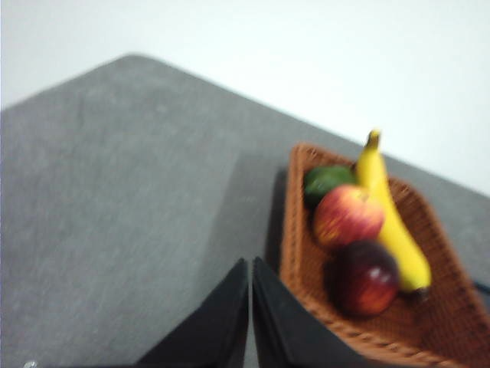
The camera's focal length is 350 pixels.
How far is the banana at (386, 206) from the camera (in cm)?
42.3
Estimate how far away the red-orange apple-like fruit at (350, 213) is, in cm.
36.5
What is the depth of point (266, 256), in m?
0.359
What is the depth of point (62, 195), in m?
0.324
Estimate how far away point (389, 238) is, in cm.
38.5
